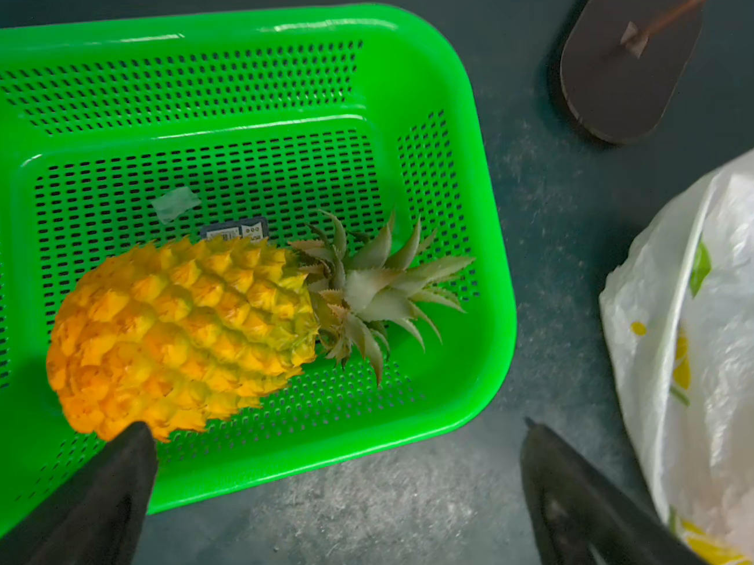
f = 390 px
<question>Is the gripper going to be short of the white plastic bag near (751, 298) even after moving 30 centimetres in the direction it points? Write 1 for yes and 0 for no.</question>
<answer>0</answer>
<question>Is the white plastic bag near (751, 298) to the gripper's left or to its right?</question>
<answer>right</answer>
<question>how far to the pineapple near (190, 327) from the fingertips
Give it in cm. Round it. Number only.</question>
<answer>14</answer>
